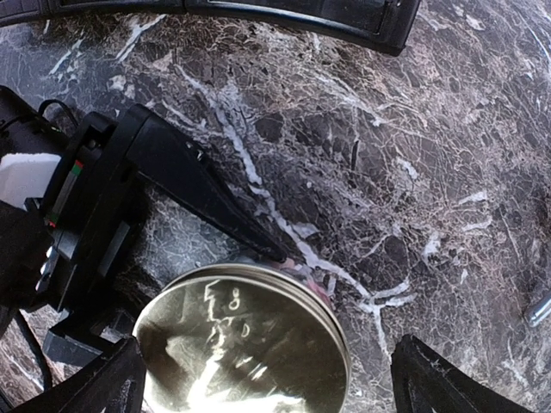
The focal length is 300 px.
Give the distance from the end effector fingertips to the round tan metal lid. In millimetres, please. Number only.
15
